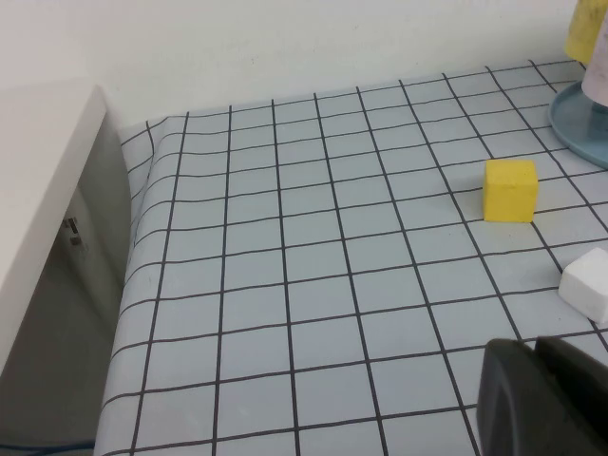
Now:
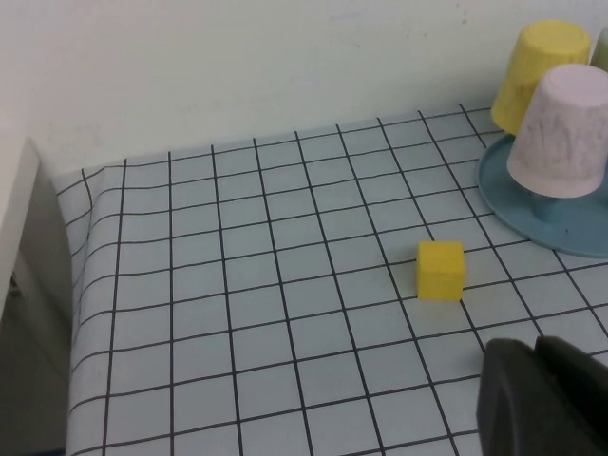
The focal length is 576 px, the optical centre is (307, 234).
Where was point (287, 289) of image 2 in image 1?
[343, 214]
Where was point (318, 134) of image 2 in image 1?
[380, 87]
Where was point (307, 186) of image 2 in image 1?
[367, 130]
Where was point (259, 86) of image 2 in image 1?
[321, 34]
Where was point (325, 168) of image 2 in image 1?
[386, 115]
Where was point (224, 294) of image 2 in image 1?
[279, 217]
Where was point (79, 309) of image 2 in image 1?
[135, 237]
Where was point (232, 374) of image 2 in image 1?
[284, 284]
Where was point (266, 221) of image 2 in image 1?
[324, 159]
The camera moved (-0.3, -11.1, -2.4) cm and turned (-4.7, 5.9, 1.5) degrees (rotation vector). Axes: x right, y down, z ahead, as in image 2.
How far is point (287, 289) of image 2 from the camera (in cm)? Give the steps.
In image 1: (343, 214)
Lens distortion: small
Without the rotation = (343, 214) rotated by (4.7, -5.9, -1.5) degrees = (282, 166)
Parallax in y = 166 - 289 = -123 px
Pixels from centre = 166 - 234 = -68 px
Depth = (focal length * move down - pixels from centre * move ahead) / parallax = (576 * (-11.1) - (-68) * (-2.4)) / (-123) = (-6393.6 - 163.2) / (-123) = -6556.8 / (-123) = 53.3 cm
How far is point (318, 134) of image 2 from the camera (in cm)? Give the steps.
In image 1: (380, 87)
Lens distortion: small
Without the rotation = (380, 87) rotated by (4.7, -5.9, -1.5) degrees = (317, 36)
Parallax in y = 36 - 134 = -98 px
Pixels from centre = 36 - 234 = -198 px
Depth = (focal length * move down - pixels from centre * move ahead) / parallax = (576 * (-11.1) - (-198) * (-2.4)) / (-98) = (-6393.6 - 475.2) / (-98) = -6868.8 / (-98) = 70.1 cm
